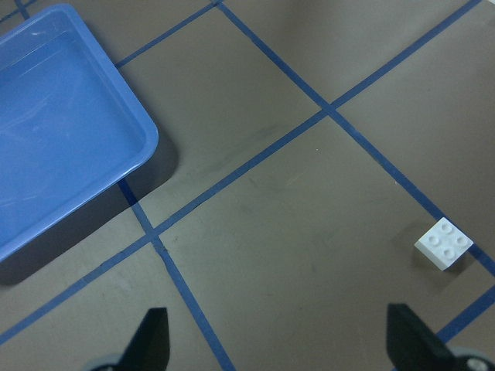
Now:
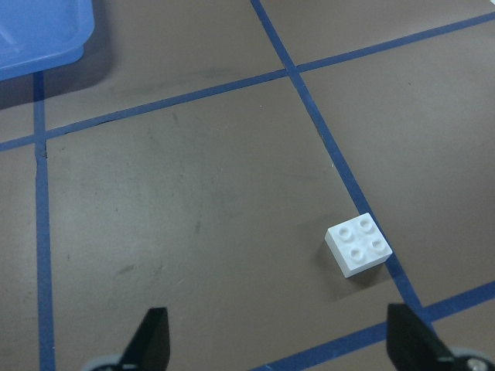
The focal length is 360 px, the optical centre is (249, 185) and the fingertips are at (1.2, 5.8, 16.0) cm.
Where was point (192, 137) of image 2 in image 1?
[273, 194]
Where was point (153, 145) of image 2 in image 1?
[246, 212]
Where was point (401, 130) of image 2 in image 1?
[438, 134]
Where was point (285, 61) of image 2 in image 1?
[320, 102]
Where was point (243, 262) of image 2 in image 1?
[360, 284]
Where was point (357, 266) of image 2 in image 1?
[452, 262]
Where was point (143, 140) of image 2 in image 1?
[236, 210]
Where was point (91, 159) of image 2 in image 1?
[202, 239]
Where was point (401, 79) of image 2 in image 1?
[420, 88]
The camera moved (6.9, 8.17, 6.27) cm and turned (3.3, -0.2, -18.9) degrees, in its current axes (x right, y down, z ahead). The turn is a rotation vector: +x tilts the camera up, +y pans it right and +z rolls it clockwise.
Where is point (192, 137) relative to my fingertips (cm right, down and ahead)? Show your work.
Same point in image 1: (273, 194)
Lens distortion: small
With the camera's turn undone = (273, 194) rotated by (-3.3, 0.2, 18.9) degrees = (267, 222)
Parallax in y = 222 - 137 = 85 px
Pixels from centre = 222 - 185 = 37 px
Depth = (focal length × move down - pixels from centre × move ahead) / parallax = (360 × 8.17 - 37 × 6.27) / 85 = (2941.2 - 231.99) / 85 = 2709.21 / 85 = 31.9 cm
Right of the camera = (x - centre x) × depth / focal length = (192 - 249) × 31.9 / 360 = -5.1 cm
Down from the camera = (y - centre y) × depth / focal length = (137 - 185) × 31.9 / 360 = -4.3 cm
From the fingertips = (right, down, depth) - fingertips = (-5.1, -4.3, 31.9) - (1.2, 5.8, 16.0) = (-6.3, -10.1, 15.9) cm
Would closing now pinch that exact spot? no
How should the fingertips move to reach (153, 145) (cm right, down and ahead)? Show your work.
Same point in image 1: (246, 212)
Lens distortion: small
With the camera's turn undone = (246, 212) rotated by (-3.3, 0.2, 18.9) degrees = (235, 230)
Parallax in y = 230 - 145 = 85 px
Pixels from centre = 230 - 185 = 45 px
Depth = (focal length × move down - pixels from centre × move ahead) / parallax = (360 × 8.17 - 45 × 6.27) / 85 = (2941.2 - 282.15) / 85 = 2659.05 / 85 = 31.3 cm
Right of the camera = (x - centre x) × depth / focal length = (153 - 249) × 31.3 / 360 = -8.3 cm
Down from the camera = (y - centre y) × depth / focal length = (145 - 185) × 31.3 / 360 = -3.5 cm
From the fingertips = (right, down, depth) - fingertips = (-8.3, -3.5, 31.3) - (1.2, 5.8, 16.0) = (-9.5, -9.3, 15.3) cm
Would closing now pinch that exact spot? no
